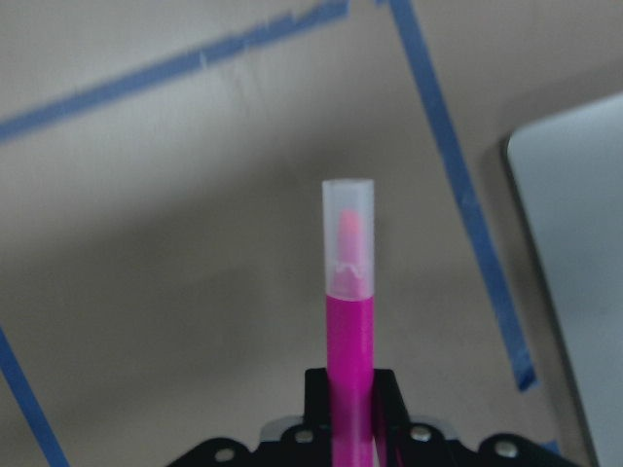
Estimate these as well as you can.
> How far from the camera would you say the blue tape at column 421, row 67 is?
20.3 centimeters.
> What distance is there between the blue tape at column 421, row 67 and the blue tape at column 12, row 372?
25.0 centimeters.
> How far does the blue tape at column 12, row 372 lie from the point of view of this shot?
22.8 centimeters.
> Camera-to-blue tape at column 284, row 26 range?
20.3 centimeters.
